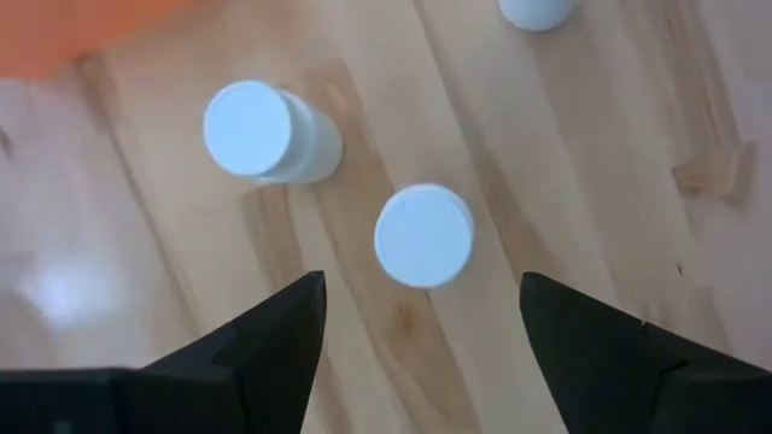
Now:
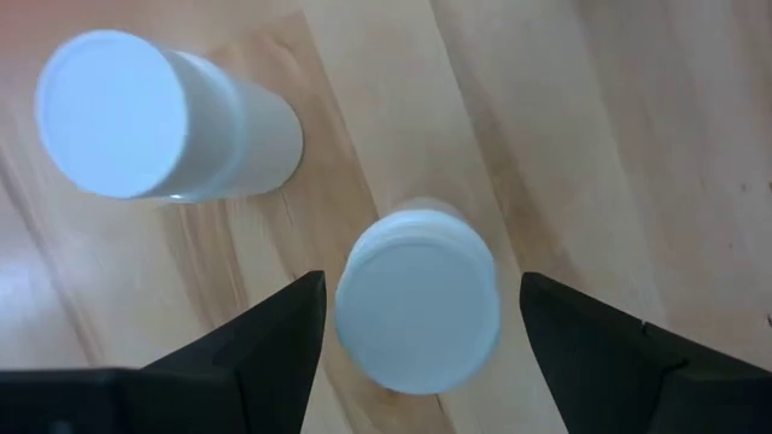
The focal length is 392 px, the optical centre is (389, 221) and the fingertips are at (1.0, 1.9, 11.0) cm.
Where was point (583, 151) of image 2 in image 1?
[544, 156]
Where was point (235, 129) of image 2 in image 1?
[309, 139]
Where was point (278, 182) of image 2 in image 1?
[327, 174]
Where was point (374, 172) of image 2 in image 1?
[394, 166]
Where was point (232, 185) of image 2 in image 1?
[304, 172]
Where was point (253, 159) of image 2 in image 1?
[317, 157]
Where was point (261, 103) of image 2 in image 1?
[322, 123]
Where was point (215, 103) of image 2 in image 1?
[301, 123]
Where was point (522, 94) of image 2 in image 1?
[501, 118]
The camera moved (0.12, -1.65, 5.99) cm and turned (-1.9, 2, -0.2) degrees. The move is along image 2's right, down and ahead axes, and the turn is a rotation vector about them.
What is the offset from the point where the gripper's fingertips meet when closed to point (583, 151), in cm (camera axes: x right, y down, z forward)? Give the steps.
Same point in image 1: (544, 156)
Lens distortion: small
Corrected for the turn = (544, 156) rotated by (1.9, -2, 0.2) degrees = (530, 144)
Parallax in x = 530 - 583 = -53 px
Pixels from centre = 530 - 389 = 141 px
Depth = (focal length * move right - pixels from centre * move ahead) / parallax = (392 * 0.12 - 141 * 5.99) / (-53) = (47.04 - 844.59) / (-53) = -797.55 / (-53) = 15.0 cm
Right of the camera = (x - centre x) * depth / focal length = (583 - 389) * 15.0 / 392 = 7.4 cm
Down from the camera = (y - centre y) * depth / focal length = (151 - 221) * 15.0 / 392 = -2.7 cm
From the fingertips = (right, down, depth) - fingertips = (7.4, -2.7, 15.0) - (1.0, 1.9, 11.0) = (6.4, -4.6, 4.0) cm
Between the fingers? no
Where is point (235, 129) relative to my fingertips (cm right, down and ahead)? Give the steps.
Same point in image 1: (309, 139)
Lens distortion: small
Corrected for the turn = (309, 139) rotated by (1.9, -2, 0.2) degrees = (294, 124)
Parallax in x = 294 - 235 = 59 px
Pixels from centre = 294 - 389 = -95 px
Depth = (focal length * move right - pixels from centre * move ahead) / parallax = (392 * 0.12 - (-95) * 5.99) / 59 = (47.04 - (-569.05)) / 59 = 616.09 / 59 = 10.4 cm
Right of the camera = (x - centre x) * depth / focal length = (235 - 389) * 10.4 / 392 = -4.1 cm
Down from the camera = (y - centre y) * depth / focal length = (129 - 221) * 10.4 / 392 = -2.4 cm
From the fingertips = (right, down, depth) - fingertips = (-4.1, -2.4, 10.4) - (1.0, 1.9, 11.0) = (-5.1, -4.3, -0.6) cm
Between the fingers? no
